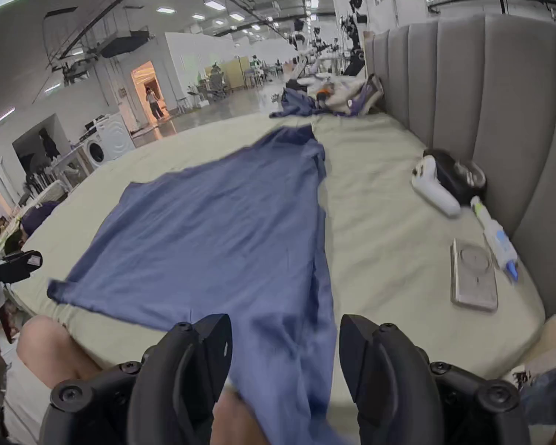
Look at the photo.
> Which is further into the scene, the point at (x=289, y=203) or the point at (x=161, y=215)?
point at (x=161, y=215)
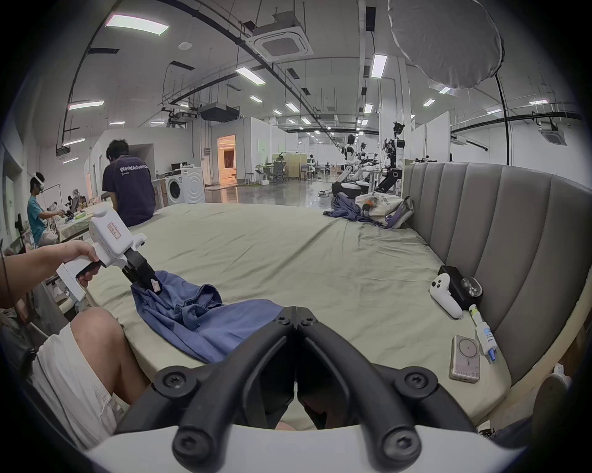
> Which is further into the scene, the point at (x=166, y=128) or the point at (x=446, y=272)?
point at (x=166, y=128)
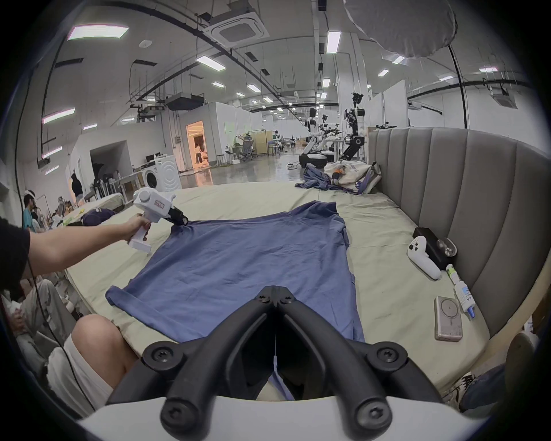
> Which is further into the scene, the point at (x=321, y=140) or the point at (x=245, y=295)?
point at (x=321, y=140)
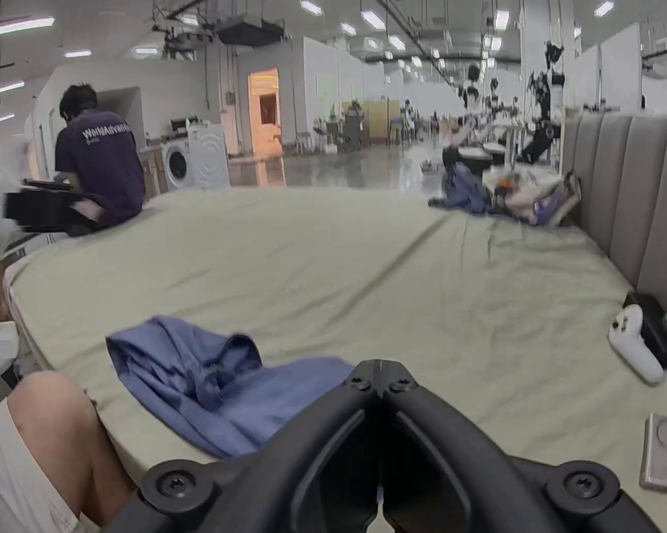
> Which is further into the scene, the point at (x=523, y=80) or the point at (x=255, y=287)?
point at (x=523, y=80)
